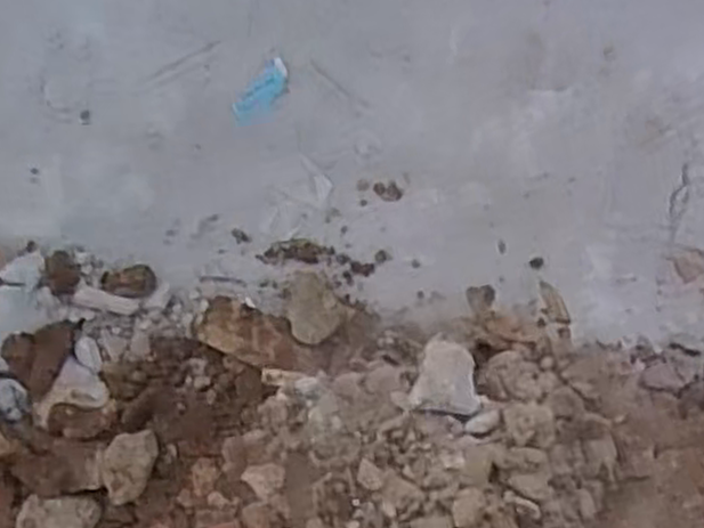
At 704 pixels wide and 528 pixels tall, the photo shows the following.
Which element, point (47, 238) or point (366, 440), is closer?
point (366, 440)

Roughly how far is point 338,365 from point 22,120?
1.714 ft

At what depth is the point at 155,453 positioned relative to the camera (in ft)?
3.316

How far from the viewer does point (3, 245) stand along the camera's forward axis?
1076mm

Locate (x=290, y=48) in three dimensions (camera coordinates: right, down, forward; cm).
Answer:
(-8.5, -29.6, 120.2)

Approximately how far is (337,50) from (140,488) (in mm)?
634

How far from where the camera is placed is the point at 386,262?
1133 millimetres

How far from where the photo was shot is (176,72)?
1.175 m

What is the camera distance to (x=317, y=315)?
3.592ft

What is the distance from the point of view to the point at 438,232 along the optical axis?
1.138m

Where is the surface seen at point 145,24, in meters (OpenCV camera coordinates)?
(-0.284, -0.330, 1.194)

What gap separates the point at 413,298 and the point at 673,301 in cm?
32.9

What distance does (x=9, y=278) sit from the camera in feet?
3.474

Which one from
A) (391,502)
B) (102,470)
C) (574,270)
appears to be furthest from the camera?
(574,270)

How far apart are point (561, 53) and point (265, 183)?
17.35 inches

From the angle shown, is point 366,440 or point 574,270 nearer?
point 366,440

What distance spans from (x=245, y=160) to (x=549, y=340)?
0.486m

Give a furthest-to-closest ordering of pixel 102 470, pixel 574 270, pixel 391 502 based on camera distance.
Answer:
pixel 574 270, pixel 102 470, pixel 391 502

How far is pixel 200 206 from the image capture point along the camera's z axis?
3.735 feet

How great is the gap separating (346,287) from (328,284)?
0.024 metres

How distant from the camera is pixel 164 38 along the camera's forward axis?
3.906ft

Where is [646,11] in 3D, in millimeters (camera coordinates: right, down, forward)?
(403, -346, 1226)

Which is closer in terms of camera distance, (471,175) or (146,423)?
(146,423)
